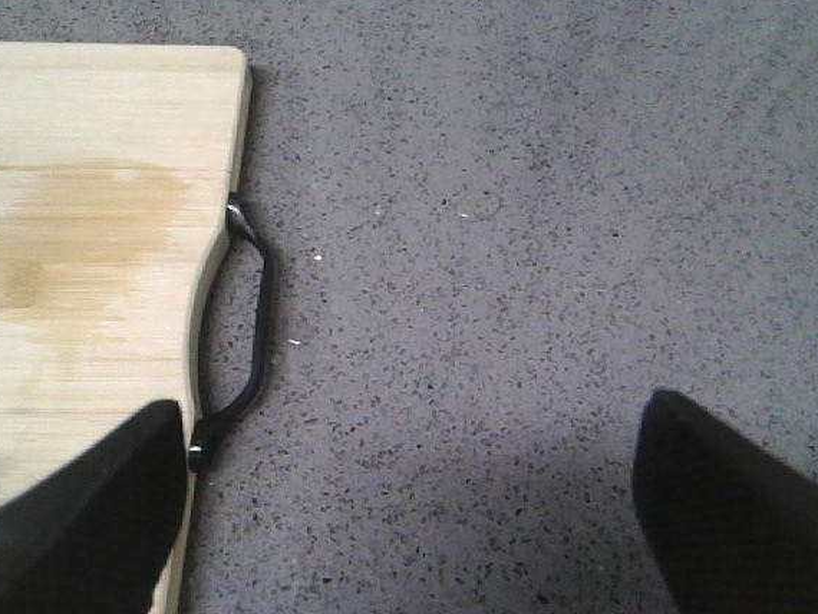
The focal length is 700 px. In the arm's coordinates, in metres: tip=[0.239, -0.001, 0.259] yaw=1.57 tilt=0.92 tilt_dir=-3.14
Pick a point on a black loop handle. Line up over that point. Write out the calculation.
Black loop handle: at (213, 426)
Going straight down, the gripper lands at: (429, 573)
Offset right in the image: about -0.075 m
Offset up in the image: about 0.048 m
Image right, in the arm's axes = (cos(yaw), sin(yaw)) = (cos(1.57), sin(1.57)) = (0.001, 1.000)
Image up, in the arm's axes = (-sin(yaw), cos(yaw)) = (-1.000, 0.001)
Move = offset right * image right + offset up * image up = -0.075 * (0.001, 1.000) + 0.048 * (-1.000, 0.001) = (-0.048, -0.075) m
Goal = tip + move = (0.239, -0.001) + (-0.048, -0.075) = (0.191, -0.076) m
Length of the move = sqrt((-0.048)^2 + (-0.075)^2) = 0.089 m
Lined up to begin with (within 0.02 m)? 0.089 >= 0.02, so no
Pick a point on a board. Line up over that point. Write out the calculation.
Board: at (98, 151)
Going straight down, the gripper lands at: (429, 573)
Offset right in the image: about -0.135 m
Offset up in the image: about 0.166 m
Image right, in the arm's axes = (cos(yaw), sin(yaw)) = (cos(1.57), sin(1.57)) = (0.001, 1.000)
Image up, in the arm's axes = (-sin(yaw), cos(yaw)) = (-1.000, 0.001)
Move = offset right * image right + offset up * image up = -0.135 * (0.001, 1.000) + 0.166 * (-1.000, 0.001) = (-0.166, -0.135) m
Goal = tip + move = (0.239, -0.001) + (-0.166, -0.135) = (0.073, -0.136) m
Length of the move = sqrt((-0.166)^2 + (-0.135)^2) = 0.214 m
Lined up to begin with (within 0.02 m)? 0.214 >= 0.02, so no
